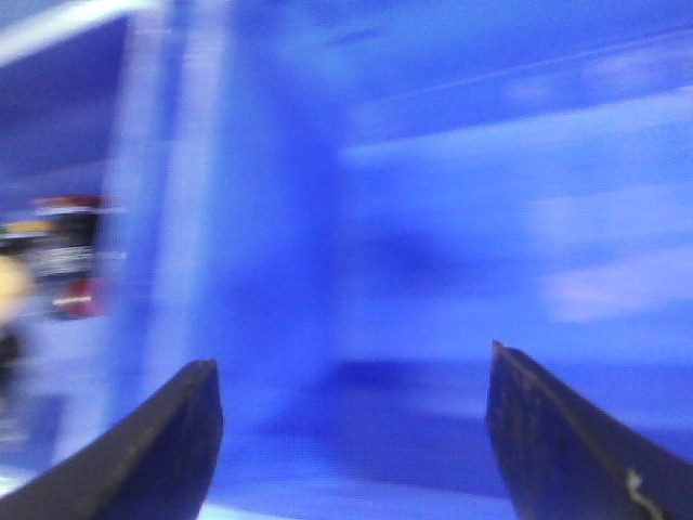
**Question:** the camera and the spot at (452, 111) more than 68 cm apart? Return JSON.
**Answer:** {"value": false}

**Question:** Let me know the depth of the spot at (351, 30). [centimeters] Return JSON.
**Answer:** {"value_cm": 37.4}

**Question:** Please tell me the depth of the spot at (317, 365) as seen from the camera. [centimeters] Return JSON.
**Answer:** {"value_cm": 35.0}

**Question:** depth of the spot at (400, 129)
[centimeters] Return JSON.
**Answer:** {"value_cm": 43.7}

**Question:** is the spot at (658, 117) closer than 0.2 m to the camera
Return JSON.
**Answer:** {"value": false}

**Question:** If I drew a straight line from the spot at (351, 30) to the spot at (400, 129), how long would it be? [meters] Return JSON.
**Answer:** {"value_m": 0.093}

